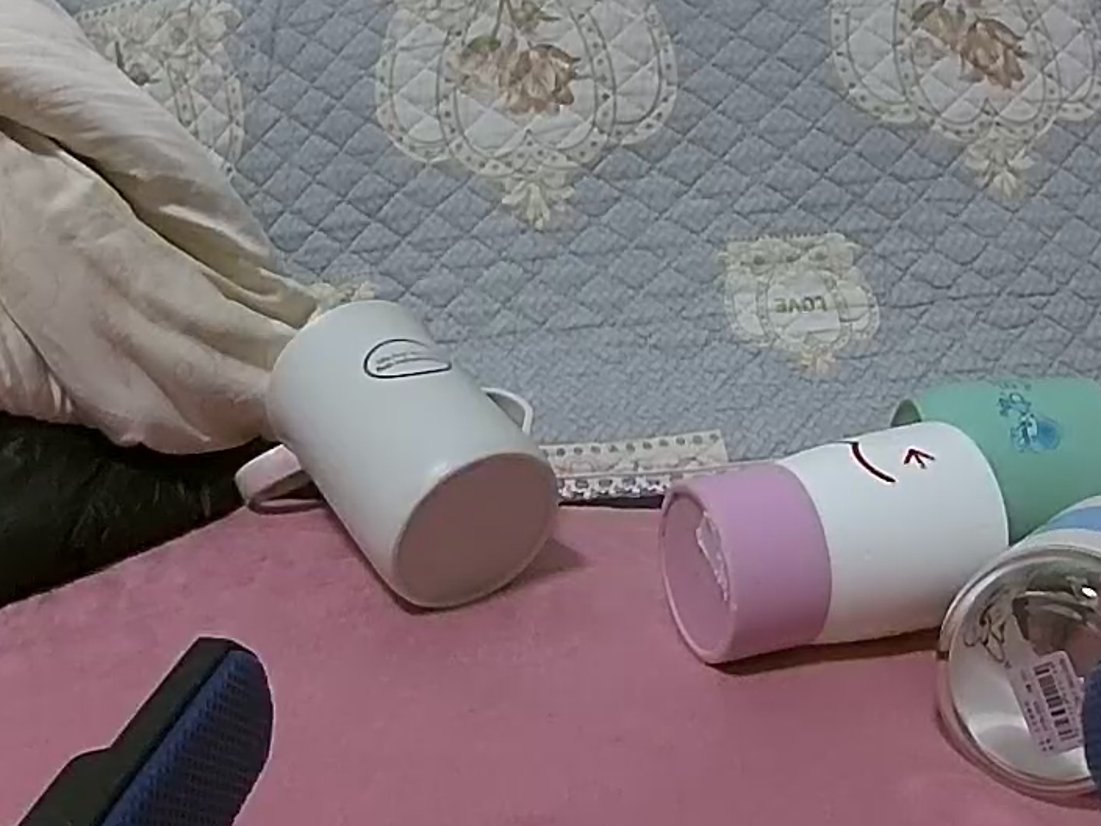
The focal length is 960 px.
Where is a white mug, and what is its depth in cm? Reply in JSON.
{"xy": [410, 468], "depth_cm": 32.3}
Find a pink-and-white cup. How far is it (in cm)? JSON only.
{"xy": [832, 546], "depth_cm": 30.4}
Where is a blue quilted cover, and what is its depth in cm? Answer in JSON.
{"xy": [832, 140], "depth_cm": 57.6}
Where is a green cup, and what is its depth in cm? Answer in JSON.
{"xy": [1036, 429], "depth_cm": 37.8}
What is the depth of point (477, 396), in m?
0.359
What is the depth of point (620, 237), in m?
0.575
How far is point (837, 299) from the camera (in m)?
0.562
